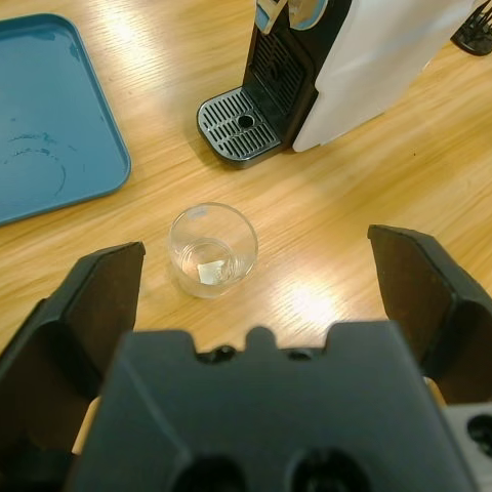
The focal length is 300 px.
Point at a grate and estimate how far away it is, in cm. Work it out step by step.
Pixel: (235, 127)
Opposite edges: (214, 97), (255, 156)
Apparent span = sqrt((255 - 214)**2 + (156 - 97)**2) = 72 px
Real span ~ 8.3 cm
Distance = focal length * real span / apparent span = 300 * 8.3 / 72 = 34.6 cm
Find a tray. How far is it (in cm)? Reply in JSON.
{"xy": [25, 138], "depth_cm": 31.0}
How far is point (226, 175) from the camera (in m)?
0.352
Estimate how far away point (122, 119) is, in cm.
34.1
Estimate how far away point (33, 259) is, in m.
0.286
